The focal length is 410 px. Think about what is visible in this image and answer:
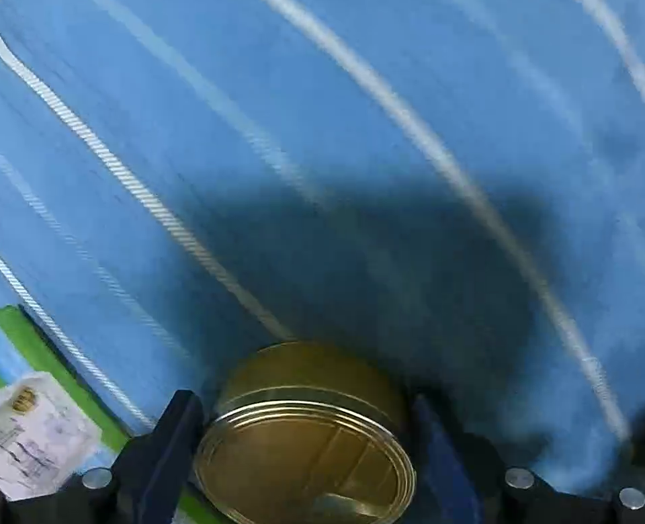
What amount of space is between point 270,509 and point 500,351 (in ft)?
0.24

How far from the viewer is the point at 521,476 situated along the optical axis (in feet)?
0.22

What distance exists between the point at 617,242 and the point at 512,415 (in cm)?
4.9

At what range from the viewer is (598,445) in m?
0.09

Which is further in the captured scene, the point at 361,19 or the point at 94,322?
the point at 94,322

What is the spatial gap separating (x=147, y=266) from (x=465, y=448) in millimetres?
82

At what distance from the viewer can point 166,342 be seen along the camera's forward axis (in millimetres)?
95

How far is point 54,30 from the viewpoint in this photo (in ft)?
0.25

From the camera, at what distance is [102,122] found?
0.267 feet

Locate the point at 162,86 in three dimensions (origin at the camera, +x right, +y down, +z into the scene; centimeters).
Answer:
(-3.3, -3.8, 7.8)

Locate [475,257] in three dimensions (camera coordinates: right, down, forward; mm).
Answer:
(32, -1, 82)

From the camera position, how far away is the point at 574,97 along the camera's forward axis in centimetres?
6.9

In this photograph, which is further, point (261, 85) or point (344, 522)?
point (344, 522)

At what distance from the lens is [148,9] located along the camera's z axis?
0.07 metres

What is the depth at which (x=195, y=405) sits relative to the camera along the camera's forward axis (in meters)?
0.09

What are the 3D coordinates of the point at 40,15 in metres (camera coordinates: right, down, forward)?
(-0.072, -0.066, 0.074)

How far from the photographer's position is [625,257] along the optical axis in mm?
76

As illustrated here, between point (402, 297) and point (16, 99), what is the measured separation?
111mm

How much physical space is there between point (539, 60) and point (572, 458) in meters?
0.10

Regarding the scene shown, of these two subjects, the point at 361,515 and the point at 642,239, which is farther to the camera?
the point at 361,515

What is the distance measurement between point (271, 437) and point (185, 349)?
3.0 centimetres
